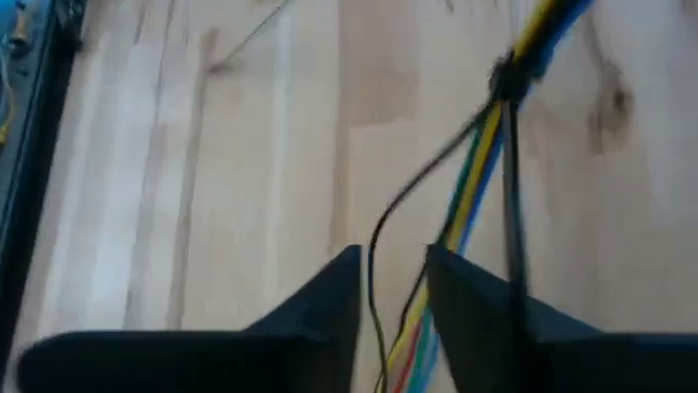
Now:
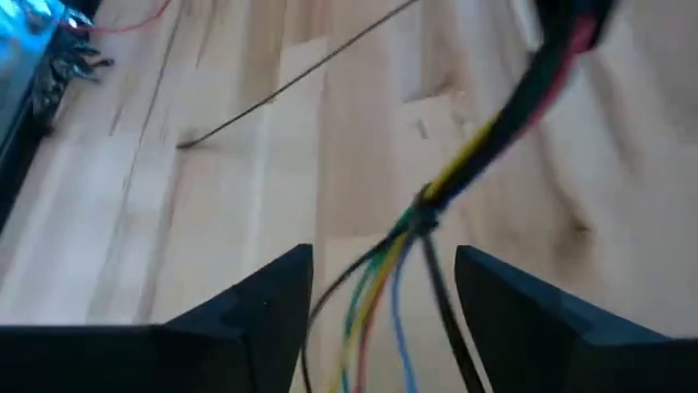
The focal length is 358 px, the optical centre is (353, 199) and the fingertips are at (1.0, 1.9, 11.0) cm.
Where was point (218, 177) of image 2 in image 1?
[243, 100]
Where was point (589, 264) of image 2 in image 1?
[628, 135]
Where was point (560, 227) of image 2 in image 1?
[600, 99]
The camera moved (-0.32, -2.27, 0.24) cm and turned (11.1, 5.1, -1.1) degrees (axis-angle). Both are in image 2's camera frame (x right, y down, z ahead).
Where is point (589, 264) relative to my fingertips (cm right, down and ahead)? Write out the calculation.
Match in image 1: (628, 135)
Lens distortion: small
Corrected for the turn = (628, 135) rotated by (-11.1, -5.1, 1.1) degrees = (578, 211)
Parallax in y = 211 − 264 = -53 px
Pixels from centre = 211 − 199 = 12 px
Depth = (focal length × move down − pixels from centre × move ahead) / parallax = (358 × (-2.27) − 12 × 0.24) / (-53) = (-812.66 − 2.88) / (-53) = -815.54 / (-53) = 15.4 cm
Right of the camera = (x − centre x) × depth / focal length = (589 − 353) × 15.4 / 358 = 10.2 cm
Down from the camera = (y − centre y) × depth / focal length = (264 − 199) × 15.4 / 358 = 2.8 cm
From the fingertips = (right, down, depth) − fingertips = (10.2, 2.8, 15.4) − (1.0, 1.9, 11.0) = (9.2, 0.9, 4.4) cm
Between the fingers? no
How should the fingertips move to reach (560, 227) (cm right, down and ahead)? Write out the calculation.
Match in image 1: (600, 99)
Lens distortion: small
Corrected for the turn = (600, 99) rotated by (-11.1, -5.1, 1.1) degrees = (550, 178)
Parallax in y = 178 − 227 = -49 px
Pixels from centre = 178 − 199 = -21 px
Depth = (focal length × move down − pixels from centre × move ahead) / parallax = (358 × (-2.27) − (-21) × 0.24) / (-49) = (-812.66 − (-5.04)) / (-49) = -807.62 / (-49) = 16.5 cm
Right of the camera = (x − centre x) × depth / focal length = (560 − 353) × 16.5 / 358 = 9.5 cm
Down from the camera = (y − centre y) × depth / focal length = (227 − 199) × 16.5 / 358 = 1.3 cm
From the fingertips = (right, down, depth) − fingertips = (9.5, 1.3, 16.5) − (1.0, 1.9, 11.0) = (8.5, -0.6, 5.5) cm
Between the fingers? no
